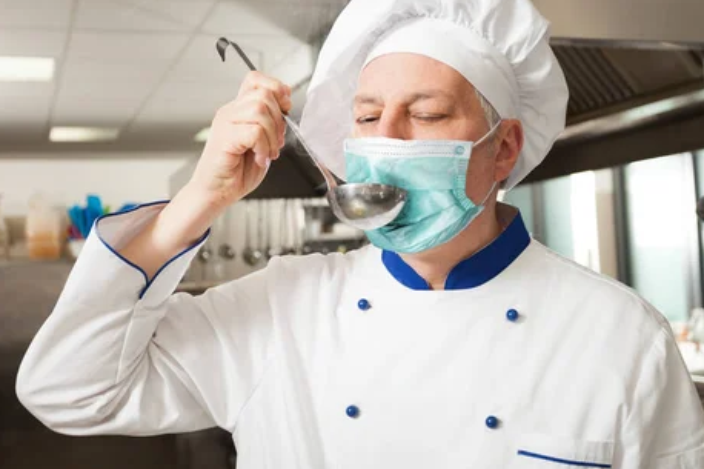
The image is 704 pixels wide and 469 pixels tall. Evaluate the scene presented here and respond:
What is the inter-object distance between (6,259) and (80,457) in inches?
51.1

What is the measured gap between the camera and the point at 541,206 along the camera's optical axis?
414cm

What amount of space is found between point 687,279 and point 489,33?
4.25 m

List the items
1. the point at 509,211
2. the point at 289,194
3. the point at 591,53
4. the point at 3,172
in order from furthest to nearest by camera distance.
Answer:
the point at 3,172 → the point at 289,194 → the point at 591,53 → the point at 509,211

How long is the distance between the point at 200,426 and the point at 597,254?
3984mm

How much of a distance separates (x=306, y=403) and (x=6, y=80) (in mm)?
4368

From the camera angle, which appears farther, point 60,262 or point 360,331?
point 60,262

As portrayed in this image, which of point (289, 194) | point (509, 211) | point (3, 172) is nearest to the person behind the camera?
point (509, 211)

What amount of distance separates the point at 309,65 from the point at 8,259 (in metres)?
3.57

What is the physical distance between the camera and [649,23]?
190 centimetres

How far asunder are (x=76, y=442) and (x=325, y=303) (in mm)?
4202

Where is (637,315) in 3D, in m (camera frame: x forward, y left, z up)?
(1.14, -0.38, -0.11)

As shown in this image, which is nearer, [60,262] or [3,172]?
[60,262]

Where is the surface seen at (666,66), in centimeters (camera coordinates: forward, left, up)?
(272, -101, 54)

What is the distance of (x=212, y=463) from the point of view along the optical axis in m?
3.63

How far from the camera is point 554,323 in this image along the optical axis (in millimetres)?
1148

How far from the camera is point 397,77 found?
111 centimetres

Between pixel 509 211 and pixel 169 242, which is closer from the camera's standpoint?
pixel 169 242

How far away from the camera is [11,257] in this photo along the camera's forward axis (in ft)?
17.2

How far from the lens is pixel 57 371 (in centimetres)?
103

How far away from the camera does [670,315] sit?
518 centimetres

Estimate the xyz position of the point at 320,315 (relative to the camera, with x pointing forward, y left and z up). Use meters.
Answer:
(1.22, 0.05, -0.12)

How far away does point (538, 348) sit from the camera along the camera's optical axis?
1.13 m
